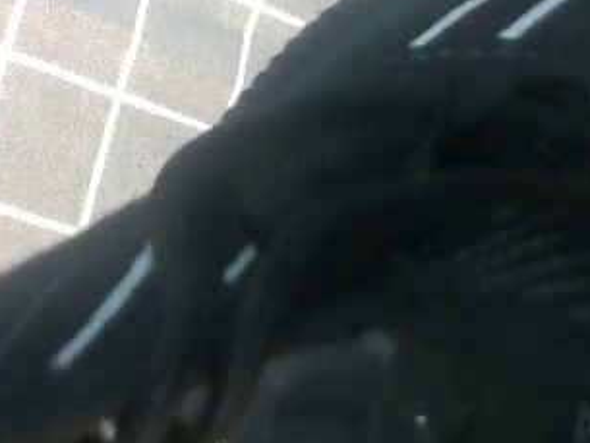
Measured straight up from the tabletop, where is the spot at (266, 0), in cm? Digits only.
0.0
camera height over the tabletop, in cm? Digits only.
36.1
